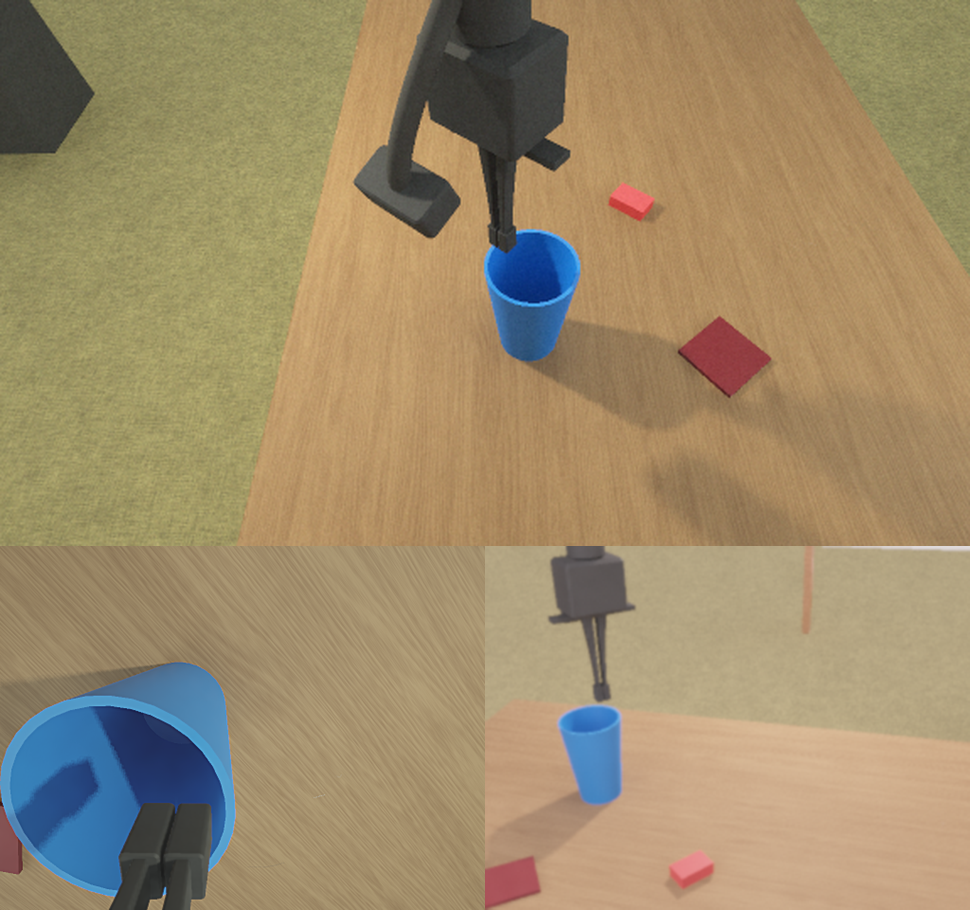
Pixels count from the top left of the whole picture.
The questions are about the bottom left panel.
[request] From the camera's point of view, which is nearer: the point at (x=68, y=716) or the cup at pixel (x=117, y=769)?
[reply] the point at (x=68, y=716)
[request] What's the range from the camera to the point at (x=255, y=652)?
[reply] 202 millimeters
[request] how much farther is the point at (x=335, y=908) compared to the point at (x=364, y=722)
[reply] 53 millimeters
